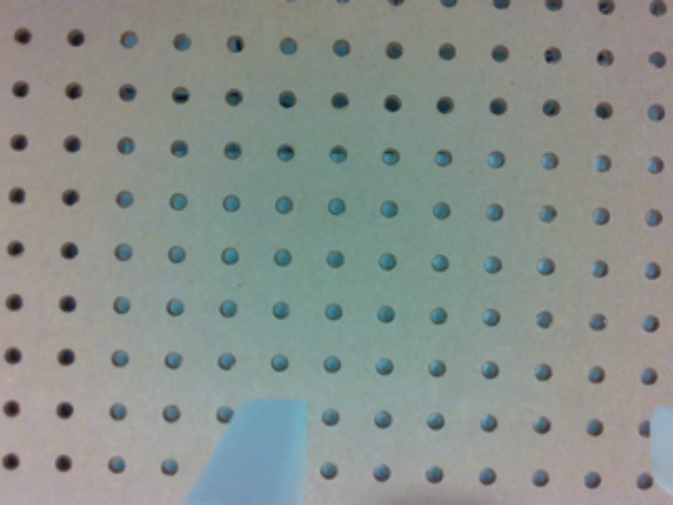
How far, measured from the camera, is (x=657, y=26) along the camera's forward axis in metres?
0.308

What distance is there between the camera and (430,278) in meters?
0.305

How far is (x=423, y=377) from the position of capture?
30.5 centimetres

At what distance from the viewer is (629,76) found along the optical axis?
30.7 cm

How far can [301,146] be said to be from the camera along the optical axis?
305 millimetres

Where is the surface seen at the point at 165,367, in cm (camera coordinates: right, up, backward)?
(-8.1, -5.4, -30.4)

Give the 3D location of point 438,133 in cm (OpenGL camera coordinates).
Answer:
(4.8, 5.6, -30.6)

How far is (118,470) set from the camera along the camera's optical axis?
1.011ft

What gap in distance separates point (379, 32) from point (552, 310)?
0.506 feet

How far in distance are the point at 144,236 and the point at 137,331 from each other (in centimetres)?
4.5

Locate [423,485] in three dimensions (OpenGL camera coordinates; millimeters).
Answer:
(40, -110, -305)

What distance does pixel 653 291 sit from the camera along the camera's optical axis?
307 mm

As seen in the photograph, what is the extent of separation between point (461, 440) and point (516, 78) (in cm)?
17.3

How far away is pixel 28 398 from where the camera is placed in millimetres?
304

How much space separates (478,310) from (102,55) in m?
0.214

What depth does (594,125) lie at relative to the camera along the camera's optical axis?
0.307 metres

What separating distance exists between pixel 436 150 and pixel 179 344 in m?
0.151

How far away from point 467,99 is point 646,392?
0.530 feet
